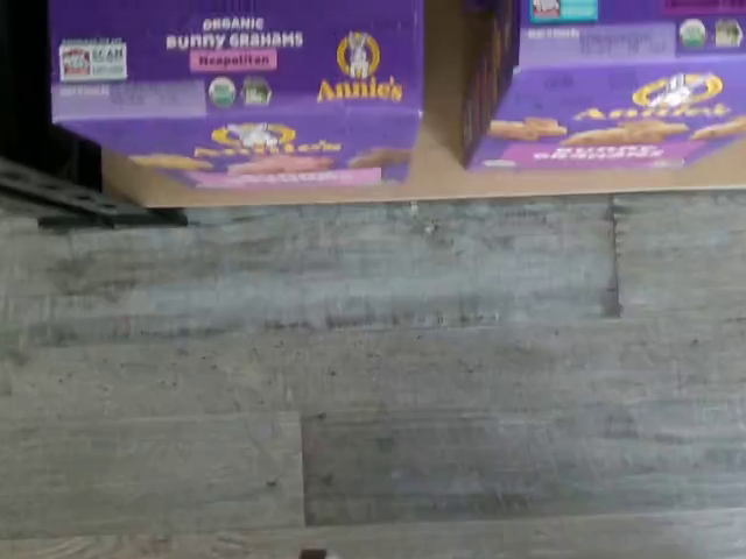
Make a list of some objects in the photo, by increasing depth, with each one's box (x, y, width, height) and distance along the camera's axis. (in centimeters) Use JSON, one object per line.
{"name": "purple cracker box", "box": [50, 0, 373, 189], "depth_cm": 25.7}
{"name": "purple cracker box", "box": [464, 0, 282, 170], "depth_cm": 27.5}

